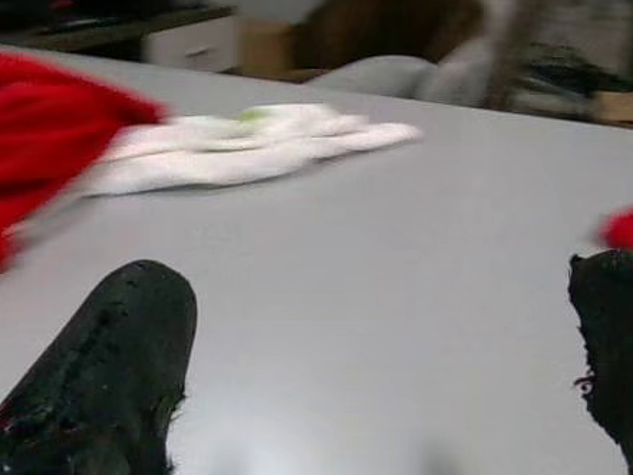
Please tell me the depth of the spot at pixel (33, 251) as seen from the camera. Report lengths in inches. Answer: Roughly 13.5 inches
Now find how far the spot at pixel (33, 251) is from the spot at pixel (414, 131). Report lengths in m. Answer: Roughly 0.347 metres
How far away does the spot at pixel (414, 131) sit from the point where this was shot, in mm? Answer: Roughly 550 millimetres
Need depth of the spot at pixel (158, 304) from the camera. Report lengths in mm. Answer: Roughly 84 millimetres
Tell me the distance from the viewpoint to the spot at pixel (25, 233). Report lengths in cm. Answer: Roughly 36.4 centimetres
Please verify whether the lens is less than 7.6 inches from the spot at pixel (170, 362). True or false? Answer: True
